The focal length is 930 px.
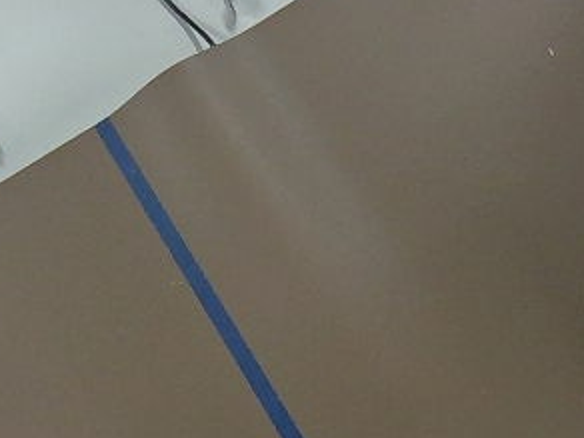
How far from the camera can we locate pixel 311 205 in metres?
0.524

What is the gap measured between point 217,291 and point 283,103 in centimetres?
11.6

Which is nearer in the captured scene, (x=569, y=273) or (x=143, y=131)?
(x=569, y=273)

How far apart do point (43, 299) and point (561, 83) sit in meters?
0.317

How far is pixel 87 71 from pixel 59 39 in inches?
1.34

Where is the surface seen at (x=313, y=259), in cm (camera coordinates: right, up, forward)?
(1.2, -2.2, 51.7)

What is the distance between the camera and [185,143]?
1.773 ft

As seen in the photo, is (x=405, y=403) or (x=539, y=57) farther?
(x=539, y=57)

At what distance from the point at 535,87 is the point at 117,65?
0.301 metres

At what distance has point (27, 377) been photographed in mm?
517

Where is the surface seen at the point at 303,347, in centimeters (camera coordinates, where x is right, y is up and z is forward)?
(0.6, -7.0, 50.5)

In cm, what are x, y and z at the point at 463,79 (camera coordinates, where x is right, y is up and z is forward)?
(9.7, 7.9, 53.3)

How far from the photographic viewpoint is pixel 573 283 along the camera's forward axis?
499 mm

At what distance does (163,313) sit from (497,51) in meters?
0.241

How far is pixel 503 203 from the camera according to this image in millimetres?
513

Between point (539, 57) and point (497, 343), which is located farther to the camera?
point (539, 57)

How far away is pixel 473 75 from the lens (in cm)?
53.3

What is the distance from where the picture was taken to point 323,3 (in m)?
0.553

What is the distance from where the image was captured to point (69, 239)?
0.533 metres

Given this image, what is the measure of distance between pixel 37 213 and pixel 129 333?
0.091 m

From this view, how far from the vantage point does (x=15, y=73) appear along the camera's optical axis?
678 millimetres
